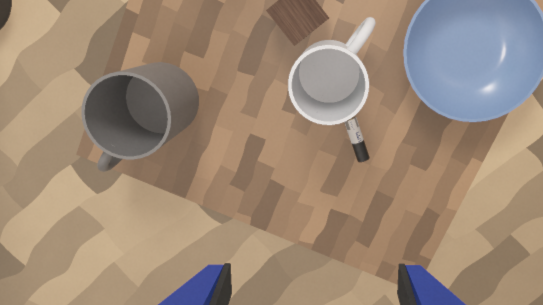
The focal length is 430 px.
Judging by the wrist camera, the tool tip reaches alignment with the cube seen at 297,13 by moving up.
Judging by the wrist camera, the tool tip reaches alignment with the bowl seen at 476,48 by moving up.
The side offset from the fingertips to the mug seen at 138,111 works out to 20 centimetres to the left.
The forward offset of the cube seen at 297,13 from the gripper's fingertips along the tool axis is 30 centimetres.
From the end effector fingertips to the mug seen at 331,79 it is 34 centimetres.
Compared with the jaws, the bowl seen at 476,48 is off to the right.
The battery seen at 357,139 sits 33 centimetres from the gripper's fingertips.
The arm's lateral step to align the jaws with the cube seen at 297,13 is 2 centimetres to the left.
